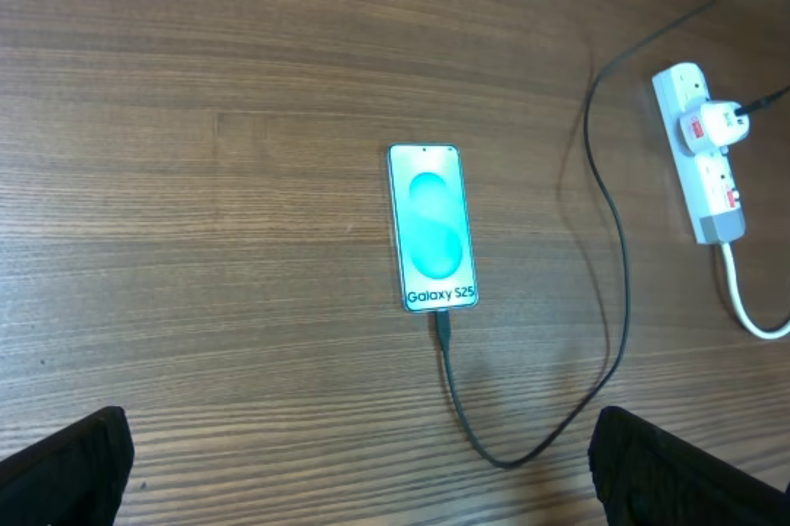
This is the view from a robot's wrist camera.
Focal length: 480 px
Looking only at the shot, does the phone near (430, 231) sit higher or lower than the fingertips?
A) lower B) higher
B
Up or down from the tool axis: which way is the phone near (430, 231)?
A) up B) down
B
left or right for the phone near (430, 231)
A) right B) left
A
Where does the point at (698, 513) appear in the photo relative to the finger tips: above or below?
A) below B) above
A
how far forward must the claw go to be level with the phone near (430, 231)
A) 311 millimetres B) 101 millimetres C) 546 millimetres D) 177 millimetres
A
